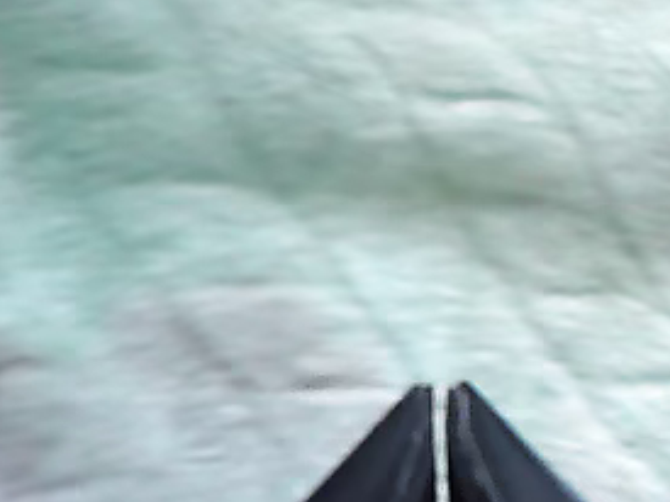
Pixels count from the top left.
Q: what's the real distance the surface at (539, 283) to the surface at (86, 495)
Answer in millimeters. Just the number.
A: 72
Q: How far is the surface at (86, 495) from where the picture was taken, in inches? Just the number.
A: 5.7
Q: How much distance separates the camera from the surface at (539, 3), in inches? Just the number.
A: 7.0
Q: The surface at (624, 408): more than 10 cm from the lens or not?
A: yep
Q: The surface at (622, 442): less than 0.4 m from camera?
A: yep
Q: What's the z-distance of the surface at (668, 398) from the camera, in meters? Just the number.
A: 0.174
